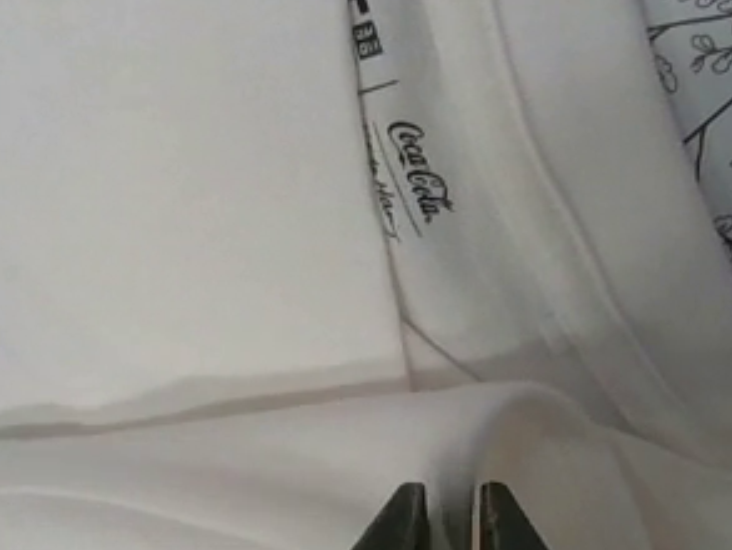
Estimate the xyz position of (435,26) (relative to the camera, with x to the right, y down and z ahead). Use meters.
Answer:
(0.011, -0.036, 0.147)

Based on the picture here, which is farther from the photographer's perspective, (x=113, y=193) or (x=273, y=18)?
(x=113, y=193)

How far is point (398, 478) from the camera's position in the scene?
0.170 metres

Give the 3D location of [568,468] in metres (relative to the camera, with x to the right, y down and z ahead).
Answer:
(0.034, 0.032, 0.159)

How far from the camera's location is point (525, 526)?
0.392ft

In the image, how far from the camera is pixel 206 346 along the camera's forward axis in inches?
7.80

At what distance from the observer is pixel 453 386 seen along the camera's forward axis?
0.170 m

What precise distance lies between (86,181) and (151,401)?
5.0 cm

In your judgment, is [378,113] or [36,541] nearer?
[378,113]

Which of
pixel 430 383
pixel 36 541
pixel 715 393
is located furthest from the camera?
pixel 36 541

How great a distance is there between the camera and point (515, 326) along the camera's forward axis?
0.163m

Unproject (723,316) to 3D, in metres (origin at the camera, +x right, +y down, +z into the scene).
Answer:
(0.054, 0.006, 0.145)

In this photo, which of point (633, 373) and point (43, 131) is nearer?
point (633, 373)

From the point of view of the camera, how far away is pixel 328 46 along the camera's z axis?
0.516ft

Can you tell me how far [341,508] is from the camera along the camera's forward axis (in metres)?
0.186

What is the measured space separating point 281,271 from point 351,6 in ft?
0.162

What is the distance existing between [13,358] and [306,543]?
86 mm

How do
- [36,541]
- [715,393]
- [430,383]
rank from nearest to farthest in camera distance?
1. [715,393]
2. [430,383]
3. [36,541]

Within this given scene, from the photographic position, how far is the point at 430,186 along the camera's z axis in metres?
0.159

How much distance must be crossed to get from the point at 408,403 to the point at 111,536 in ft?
0.310

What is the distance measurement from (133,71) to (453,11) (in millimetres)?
62

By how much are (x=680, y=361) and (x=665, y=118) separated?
3.9 centimetres

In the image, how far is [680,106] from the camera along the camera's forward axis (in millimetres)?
135
